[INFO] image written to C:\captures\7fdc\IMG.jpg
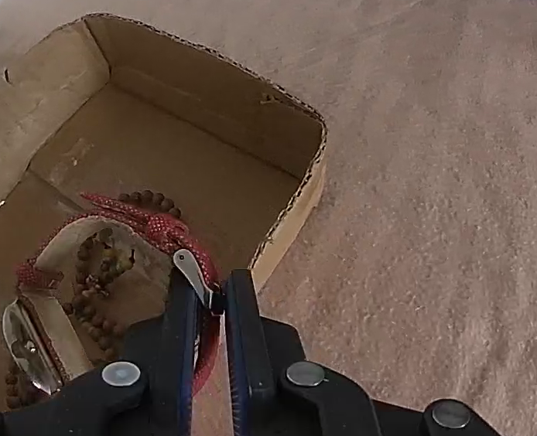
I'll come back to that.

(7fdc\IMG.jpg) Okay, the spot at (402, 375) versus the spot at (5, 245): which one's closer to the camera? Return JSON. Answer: {"value": "spot at (402, 375)"}
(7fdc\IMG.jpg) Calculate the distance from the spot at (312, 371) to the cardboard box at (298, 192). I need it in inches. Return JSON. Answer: {"value_in": 4.1}
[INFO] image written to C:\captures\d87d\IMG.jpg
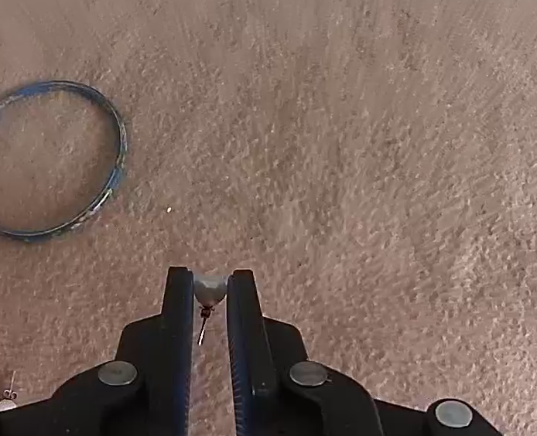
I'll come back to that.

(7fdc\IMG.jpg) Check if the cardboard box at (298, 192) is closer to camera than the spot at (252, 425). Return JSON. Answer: {"value": false}
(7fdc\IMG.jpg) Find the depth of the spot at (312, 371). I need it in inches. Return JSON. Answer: {"value_in": 3.4}
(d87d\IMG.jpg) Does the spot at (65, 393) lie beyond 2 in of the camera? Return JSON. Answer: {"value": true}
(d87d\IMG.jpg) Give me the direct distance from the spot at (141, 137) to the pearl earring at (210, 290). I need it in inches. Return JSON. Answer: {"value_in": 2.9}
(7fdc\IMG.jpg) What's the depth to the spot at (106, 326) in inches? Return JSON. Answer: {"value_in": 8.7}
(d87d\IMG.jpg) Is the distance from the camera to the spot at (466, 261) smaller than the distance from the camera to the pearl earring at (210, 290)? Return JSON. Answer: {"value": false}
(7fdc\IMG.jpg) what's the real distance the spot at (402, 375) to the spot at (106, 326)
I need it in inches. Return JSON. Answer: {"value_in": 5.6}
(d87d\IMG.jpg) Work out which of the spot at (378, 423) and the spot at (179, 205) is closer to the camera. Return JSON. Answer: {"value": "spot at (378, 423)"}
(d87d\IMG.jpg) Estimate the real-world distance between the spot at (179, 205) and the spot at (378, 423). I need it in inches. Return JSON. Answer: {"value_in": 4.5}
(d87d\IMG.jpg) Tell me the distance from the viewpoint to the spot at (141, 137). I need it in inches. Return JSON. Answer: {"value_in": 6.9}
